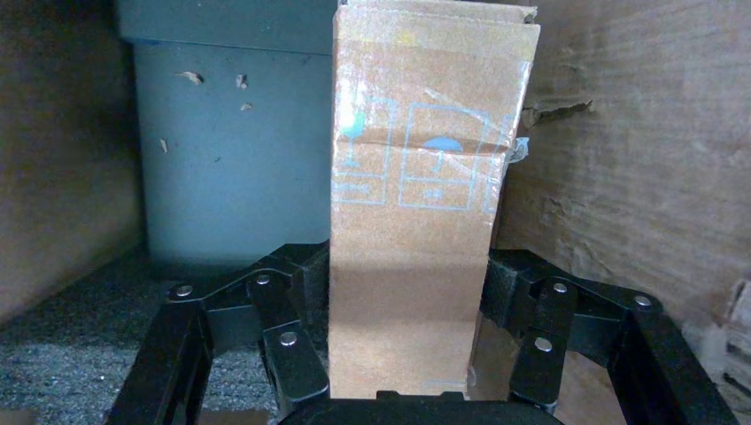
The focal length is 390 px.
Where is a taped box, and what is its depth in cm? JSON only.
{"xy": [415, 176], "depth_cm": 11.9}
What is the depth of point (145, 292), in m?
0.28
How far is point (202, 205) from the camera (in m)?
0.30
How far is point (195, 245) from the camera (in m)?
0.31
